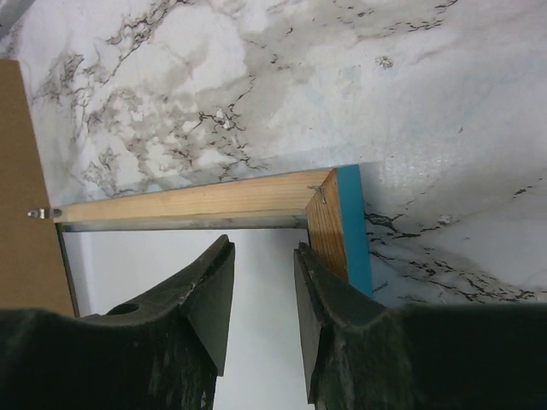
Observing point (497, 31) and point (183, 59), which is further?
point (183, 59)

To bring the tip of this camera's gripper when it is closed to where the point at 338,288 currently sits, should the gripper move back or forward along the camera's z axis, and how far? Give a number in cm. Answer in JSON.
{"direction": "back", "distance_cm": 5.8}

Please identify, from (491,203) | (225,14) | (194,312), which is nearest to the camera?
(194,312)

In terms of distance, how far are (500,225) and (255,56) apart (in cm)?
12.7

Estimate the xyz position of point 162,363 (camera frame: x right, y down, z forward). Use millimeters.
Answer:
(-21, 29, 63)

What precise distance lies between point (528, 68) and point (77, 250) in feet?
1.21

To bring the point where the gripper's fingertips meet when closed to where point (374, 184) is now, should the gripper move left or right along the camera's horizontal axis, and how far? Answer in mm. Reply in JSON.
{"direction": "right", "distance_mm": 45}

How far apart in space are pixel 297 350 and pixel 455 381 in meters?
0.15

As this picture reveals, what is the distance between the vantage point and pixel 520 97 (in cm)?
10.1

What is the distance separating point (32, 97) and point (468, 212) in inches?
16.38

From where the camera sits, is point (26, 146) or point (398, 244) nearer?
point (398, 244)

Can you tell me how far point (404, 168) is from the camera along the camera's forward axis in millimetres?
126

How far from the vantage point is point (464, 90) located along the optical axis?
0.11 metres

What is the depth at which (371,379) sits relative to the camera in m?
0.05

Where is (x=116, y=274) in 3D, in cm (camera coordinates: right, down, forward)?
(-13.8, 5.8, 28.7)

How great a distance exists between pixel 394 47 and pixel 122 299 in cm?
27.8

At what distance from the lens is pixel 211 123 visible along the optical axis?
18.7 cm

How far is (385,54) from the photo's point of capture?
125 millimetres

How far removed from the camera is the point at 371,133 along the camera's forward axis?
0.13m

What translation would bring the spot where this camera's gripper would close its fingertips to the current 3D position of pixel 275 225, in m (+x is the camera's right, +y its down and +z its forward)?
(0.006, -0.011, 0.016)

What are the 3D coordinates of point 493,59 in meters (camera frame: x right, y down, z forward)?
(0.069, -0.047, 0.104)

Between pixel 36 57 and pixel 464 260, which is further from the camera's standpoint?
pixel 36 57

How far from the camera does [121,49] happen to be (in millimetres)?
233

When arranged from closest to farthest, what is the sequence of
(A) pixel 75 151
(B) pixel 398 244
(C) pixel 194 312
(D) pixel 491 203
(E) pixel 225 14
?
(C) pixel 194 312, (D) pixel 491 203, (B) pixel 398 244, (E) pixel 225 14, (A) pixel 75 151

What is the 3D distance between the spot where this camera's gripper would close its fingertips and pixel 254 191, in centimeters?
2.7

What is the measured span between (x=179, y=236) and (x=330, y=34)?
0.15 meters

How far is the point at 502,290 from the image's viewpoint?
0.11 meters
